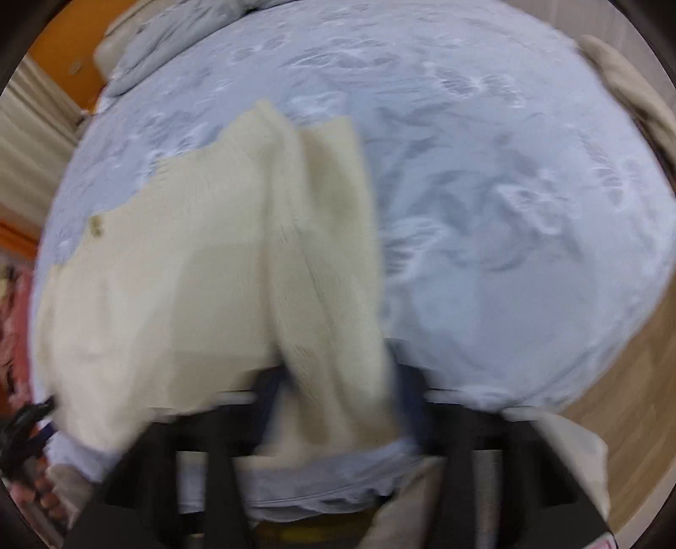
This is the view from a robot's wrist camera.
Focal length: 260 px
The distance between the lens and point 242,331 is 140 mm.
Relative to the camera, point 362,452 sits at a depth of 115 mm.
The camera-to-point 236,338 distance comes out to 140 mm.
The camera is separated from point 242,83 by 257 mm.
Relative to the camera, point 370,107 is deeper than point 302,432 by 77 mm.
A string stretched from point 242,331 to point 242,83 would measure 327 mm.
